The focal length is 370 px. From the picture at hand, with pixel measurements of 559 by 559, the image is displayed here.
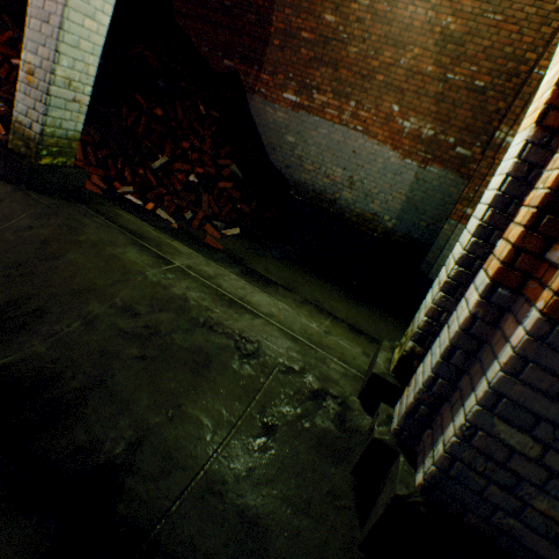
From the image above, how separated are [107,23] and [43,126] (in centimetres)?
113

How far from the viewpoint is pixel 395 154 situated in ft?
22.2

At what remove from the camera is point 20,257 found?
276 cm

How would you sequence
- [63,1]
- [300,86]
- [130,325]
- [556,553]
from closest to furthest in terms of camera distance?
[556,553], [130,325], [63,1], [300,86]

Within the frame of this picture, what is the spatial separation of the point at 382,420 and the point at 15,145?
13.1 ft

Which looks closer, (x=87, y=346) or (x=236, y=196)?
(x=87, y=346)

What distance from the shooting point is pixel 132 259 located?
2.97m

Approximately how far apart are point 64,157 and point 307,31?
5273 millimetres

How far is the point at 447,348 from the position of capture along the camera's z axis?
1953 mm

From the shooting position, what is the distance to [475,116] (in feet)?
20.0

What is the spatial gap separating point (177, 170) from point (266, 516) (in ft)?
18.3

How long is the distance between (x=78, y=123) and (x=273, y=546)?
3829 millimetres

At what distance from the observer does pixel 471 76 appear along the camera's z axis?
19.1 ft

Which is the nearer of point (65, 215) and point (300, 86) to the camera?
point (65, 215)

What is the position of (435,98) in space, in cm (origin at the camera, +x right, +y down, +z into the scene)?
(267, -310, 622)

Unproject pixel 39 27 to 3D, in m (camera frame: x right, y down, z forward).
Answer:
(-2.09, -2.20, 3.01)

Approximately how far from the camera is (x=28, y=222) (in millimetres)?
3022

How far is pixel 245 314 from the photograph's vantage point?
2.94 m

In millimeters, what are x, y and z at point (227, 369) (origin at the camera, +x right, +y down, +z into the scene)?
(-347, 585, 2473)

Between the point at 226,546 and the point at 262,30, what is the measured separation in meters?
8.05

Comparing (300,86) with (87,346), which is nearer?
(87,346)

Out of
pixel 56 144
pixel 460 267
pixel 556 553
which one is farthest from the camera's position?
pixel 56 144

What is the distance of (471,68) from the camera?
575 centimetres
